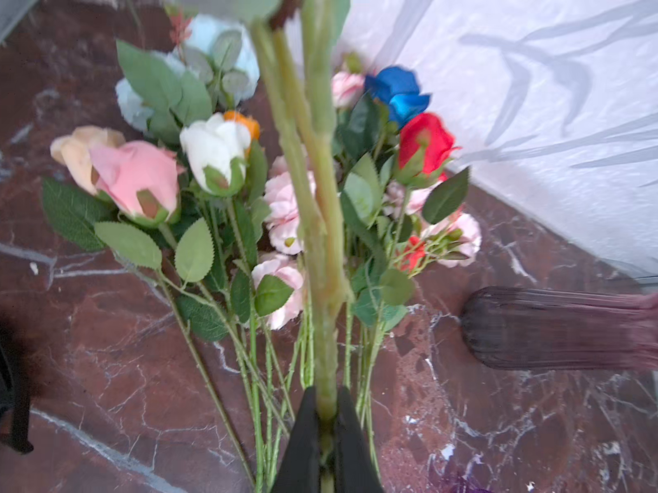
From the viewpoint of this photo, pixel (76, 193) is 21.4 centimeters away.
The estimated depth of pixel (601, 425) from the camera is 47.5 centimeters.
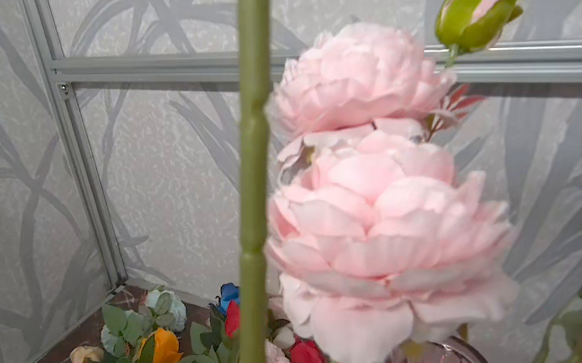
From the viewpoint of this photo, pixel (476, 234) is 11.9 centimeters away.
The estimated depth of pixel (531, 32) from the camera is 46.6 centimeters.
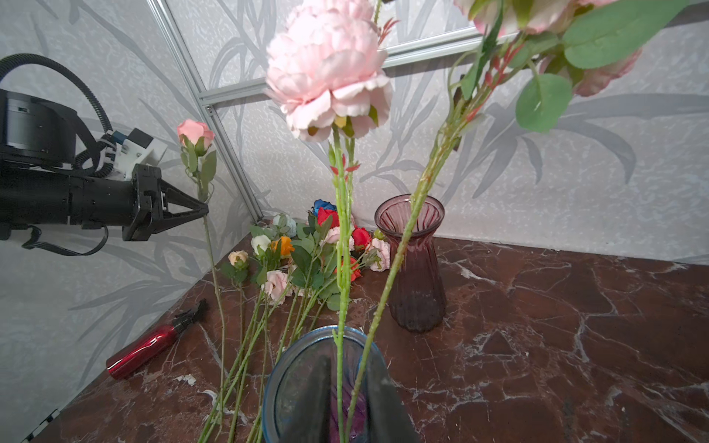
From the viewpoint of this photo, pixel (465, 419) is 33.7 centimeters away.
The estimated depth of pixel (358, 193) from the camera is 70.7 centimeters.
